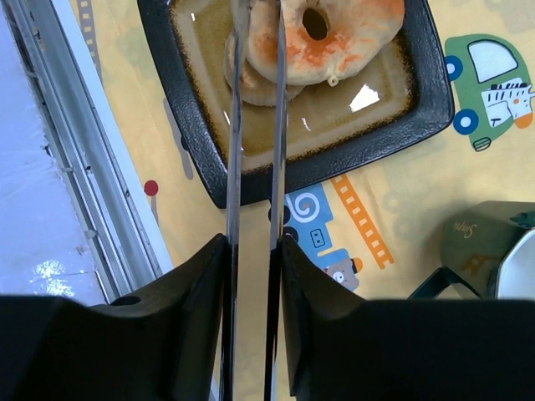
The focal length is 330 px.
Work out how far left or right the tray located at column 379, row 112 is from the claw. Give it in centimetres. 9.1 cm to the right
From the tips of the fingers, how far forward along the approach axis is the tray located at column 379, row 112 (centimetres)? Approximately 13.1 cm
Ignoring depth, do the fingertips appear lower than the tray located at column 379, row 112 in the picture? Yes
